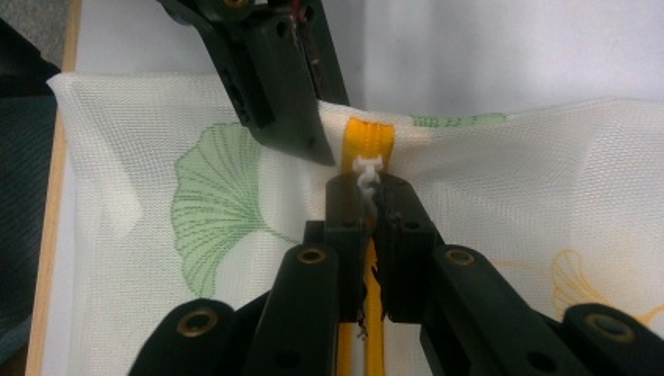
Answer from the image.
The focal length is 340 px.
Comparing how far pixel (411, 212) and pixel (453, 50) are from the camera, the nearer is pixel (411, 212).
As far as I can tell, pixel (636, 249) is 12 centimeters from the camera.
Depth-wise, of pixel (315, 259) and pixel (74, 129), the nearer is pixel (315, 259).
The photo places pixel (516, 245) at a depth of 12 centimeters.
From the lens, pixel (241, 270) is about 11 centimeters away.
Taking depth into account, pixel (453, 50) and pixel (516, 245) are 8 centimeters apart.
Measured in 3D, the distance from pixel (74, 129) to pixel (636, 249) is 20 centimeters.
